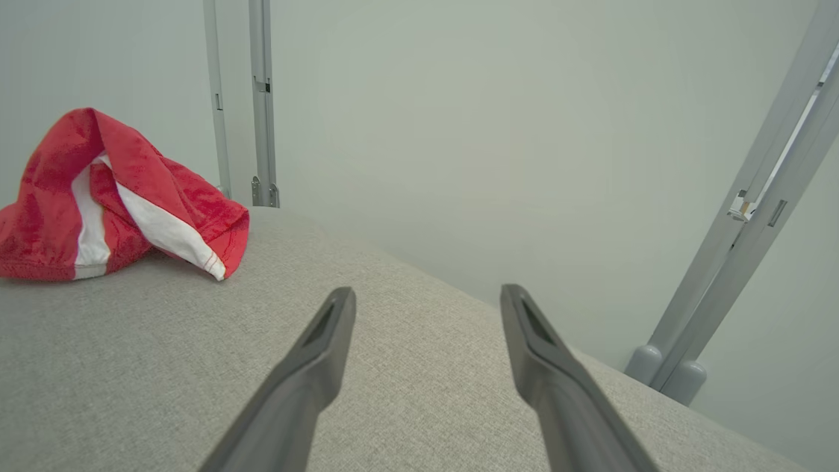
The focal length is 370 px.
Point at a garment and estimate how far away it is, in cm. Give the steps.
Pixel: (109, 202)
Endpoints: (113, 118), (114, 271)
Apparent size = √((114 - 113)² + (271 - 118)²) = 153 px
True size ≈ 12.8 cm
Distance from the camera = focal length · true size / apparent size = 370 · 12.8 / 153 = 31.0 cm
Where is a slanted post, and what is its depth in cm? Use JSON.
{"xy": [758, 216], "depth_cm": 44.2}
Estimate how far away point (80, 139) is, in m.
0.283
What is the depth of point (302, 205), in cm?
93.3
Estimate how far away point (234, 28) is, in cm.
79.2
